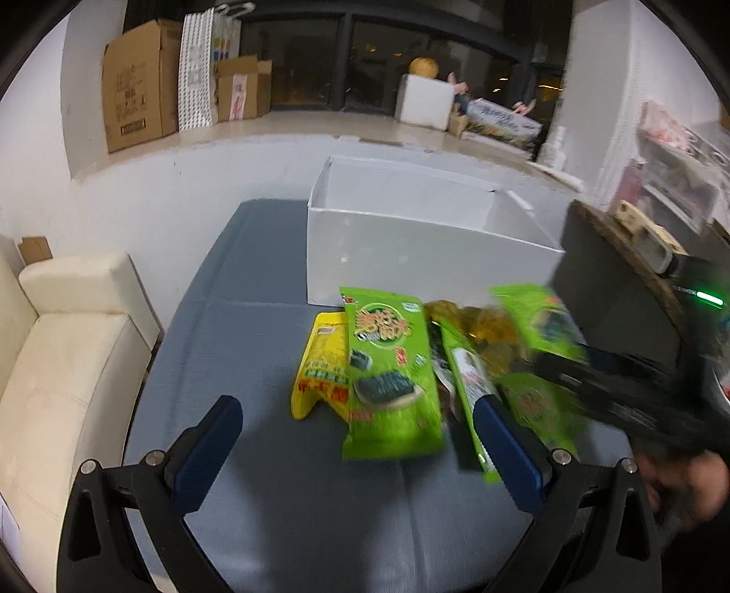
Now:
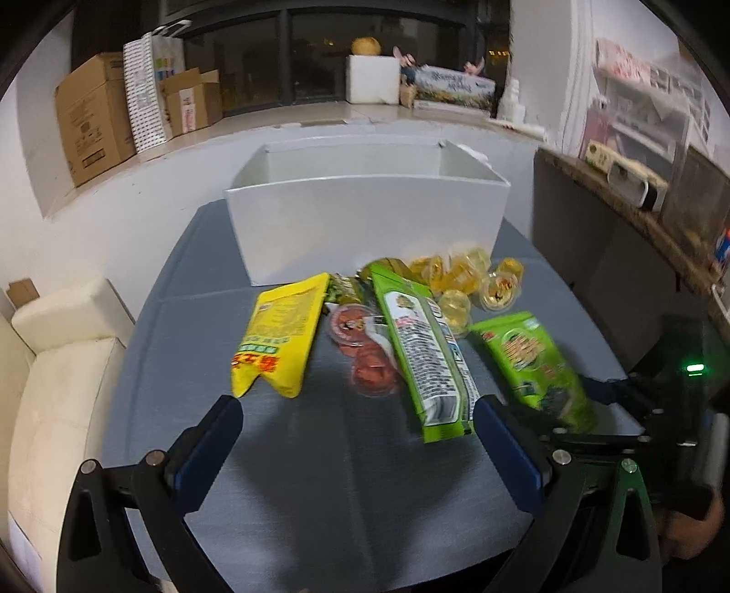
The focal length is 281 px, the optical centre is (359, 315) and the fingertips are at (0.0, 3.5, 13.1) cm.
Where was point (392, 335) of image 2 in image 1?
[458, 385]
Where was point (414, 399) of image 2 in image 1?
[475, 444]
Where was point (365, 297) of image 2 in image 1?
[430, 340]
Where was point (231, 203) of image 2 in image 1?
[310, 222]
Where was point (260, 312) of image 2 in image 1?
[321, 335]
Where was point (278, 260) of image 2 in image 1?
[338, 283]
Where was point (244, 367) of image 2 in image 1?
[308, 392]
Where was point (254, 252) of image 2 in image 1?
[319, 272]
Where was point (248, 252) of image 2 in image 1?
[312, 271]
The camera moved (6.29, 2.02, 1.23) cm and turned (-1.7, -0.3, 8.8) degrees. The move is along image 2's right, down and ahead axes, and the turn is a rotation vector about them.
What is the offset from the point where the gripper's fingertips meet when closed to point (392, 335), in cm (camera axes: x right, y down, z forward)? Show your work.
In image 1: (458, 385)
Lens distortion: too large to triangulate
Estimated depth ≈ 20.1 cm
Right of the camera = (x - centre x) * depth / focal length = (392 - 359) * 20.1 / 281 = 2.4 cm
Down from the camera = (y - centre y) * depth / focal length = (335 - 315) * 20.1 / 281 = 1.4 cm
Offset = (right, down, depth) - fingertips = (2.4, 1.4, 20.1) - (0.0, 3.5, 13.1) = (2.4, -2.1, 7.0) cm
Between the fingers? no
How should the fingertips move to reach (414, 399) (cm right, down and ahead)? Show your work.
In image 1: (475, 444)
Lens distortion: too large to triangulate
Estimated depth ≈ 17.4 cm
Right of the camera ≈ 3.6 cm
Down from the camera ≈ 5.4 cm
Offset = (right, down, depth) - fingertips = (3.6, 5.4, 17.4) - (0.0, 3.5, 13.1) = (3.6, 1.9, 4.3) cm
Between the fingers? no
